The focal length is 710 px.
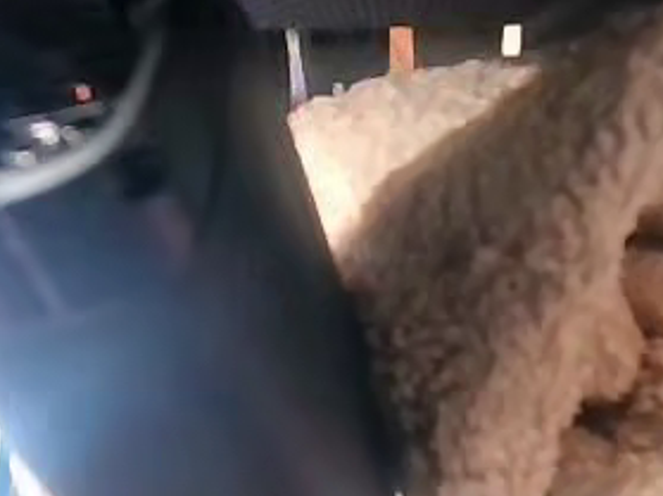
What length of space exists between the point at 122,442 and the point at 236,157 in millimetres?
30

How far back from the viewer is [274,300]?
0.227 feet

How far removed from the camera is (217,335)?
0.066 metres

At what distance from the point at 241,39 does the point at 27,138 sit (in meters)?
0.019

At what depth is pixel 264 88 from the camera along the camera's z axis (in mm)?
66

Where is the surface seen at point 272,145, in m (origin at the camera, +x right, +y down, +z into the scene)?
(-0.005, -0.009, 0.066)

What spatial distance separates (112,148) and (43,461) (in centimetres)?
3.4

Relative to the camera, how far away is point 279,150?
0.067m

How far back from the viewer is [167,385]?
6.8 centimetres

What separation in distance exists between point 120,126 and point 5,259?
0.54 inches

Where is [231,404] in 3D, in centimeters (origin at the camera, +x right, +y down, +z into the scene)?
(-0.9, 1.5, 7.1)

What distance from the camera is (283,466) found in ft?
0.245

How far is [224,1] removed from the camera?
6.2cm

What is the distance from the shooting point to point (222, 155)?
6.1 centimetres

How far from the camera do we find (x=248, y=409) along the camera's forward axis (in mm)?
71

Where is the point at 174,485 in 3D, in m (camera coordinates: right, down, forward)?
(-0.015, 0.024, 0.075)
